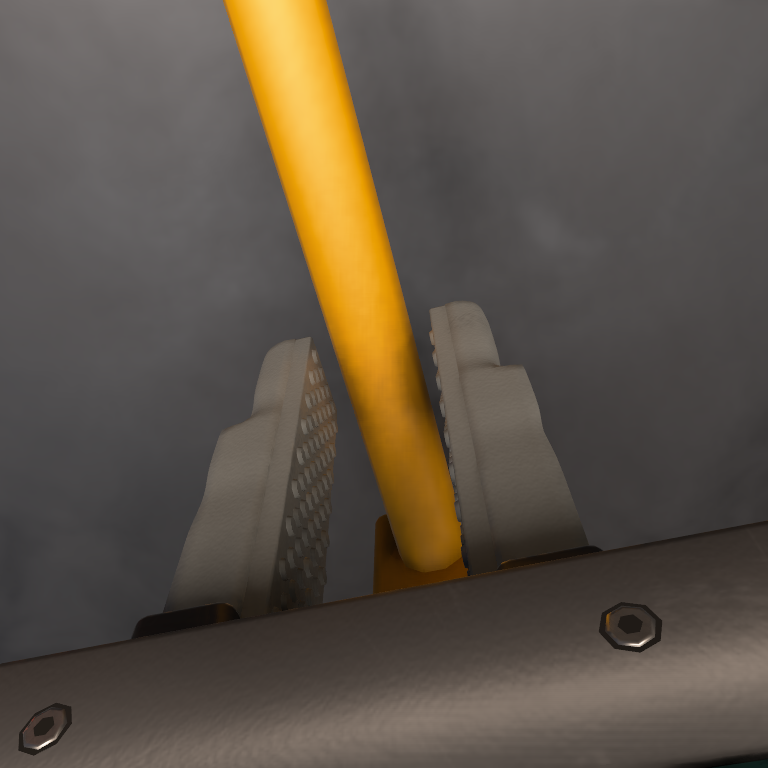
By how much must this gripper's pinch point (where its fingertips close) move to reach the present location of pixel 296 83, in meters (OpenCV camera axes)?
(-0.013, -0.043, -0.038)

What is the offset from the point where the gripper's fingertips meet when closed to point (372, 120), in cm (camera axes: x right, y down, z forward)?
(-0.3, -6.8, 4.7)

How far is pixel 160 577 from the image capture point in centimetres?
29.0

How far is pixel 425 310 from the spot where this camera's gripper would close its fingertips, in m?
0.080

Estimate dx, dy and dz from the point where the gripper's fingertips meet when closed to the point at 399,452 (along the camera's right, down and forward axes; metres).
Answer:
(0.004, 0.019, -0.006)

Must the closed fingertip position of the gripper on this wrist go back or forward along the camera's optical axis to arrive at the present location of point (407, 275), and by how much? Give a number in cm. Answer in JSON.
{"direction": "forward", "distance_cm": 7.1}

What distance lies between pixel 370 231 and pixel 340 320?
0.017m

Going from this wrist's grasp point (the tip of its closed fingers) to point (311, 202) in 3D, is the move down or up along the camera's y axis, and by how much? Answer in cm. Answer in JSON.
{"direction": "up", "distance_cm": 2.6}

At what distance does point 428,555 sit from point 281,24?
0.108 meters

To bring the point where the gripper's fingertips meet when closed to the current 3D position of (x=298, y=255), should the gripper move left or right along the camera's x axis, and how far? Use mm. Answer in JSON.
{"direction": "left", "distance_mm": 25}

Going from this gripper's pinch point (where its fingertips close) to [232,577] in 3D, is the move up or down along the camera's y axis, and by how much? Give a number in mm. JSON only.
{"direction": "down", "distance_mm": 29}

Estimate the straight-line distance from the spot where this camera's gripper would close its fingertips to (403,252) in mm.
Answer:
76

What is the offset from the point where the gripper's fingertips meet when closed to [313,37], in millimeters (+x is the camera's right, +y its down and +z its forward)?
(-10, -50, -40)

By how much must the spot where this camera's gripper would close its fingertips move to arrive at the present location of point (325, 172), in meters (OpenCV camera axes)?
(-0.009, -0.031, -0.032)

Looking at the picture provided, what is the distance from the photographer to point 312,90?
0.377 ft

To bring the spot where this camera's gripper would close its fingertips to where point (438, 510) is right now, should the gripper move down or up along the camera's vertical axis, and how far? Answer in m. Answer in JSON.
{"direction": "down", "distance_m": 0.032}

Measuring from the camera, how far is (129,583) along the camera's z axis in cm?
29.1

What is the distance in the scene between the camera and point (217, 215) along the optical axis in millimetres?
213

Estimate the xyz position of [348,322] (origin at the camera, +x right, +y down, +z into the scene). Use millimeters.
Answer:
(-7, -11, 133)
